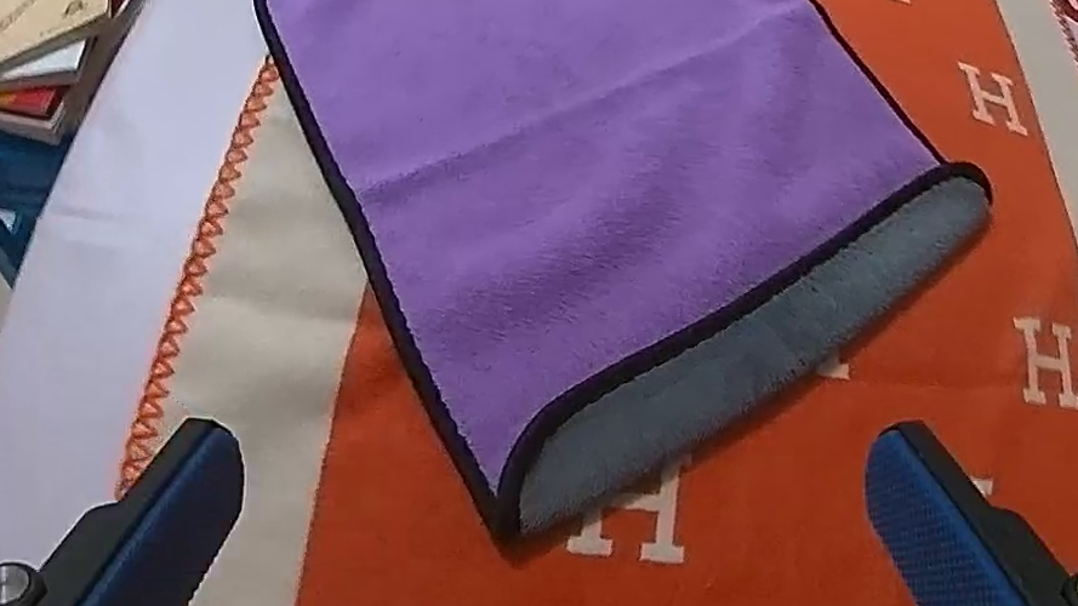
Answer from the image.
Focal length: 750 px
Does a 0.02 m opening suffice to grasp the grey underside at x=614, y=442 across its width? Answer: no
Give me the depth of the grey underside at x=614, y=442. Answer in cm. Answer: around 26.6 cm
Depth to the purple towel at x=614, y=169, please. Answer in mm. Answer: around 338 mm
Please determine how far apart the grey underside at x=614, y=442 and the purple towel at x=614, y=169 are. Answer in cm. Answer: around 12.7 cm
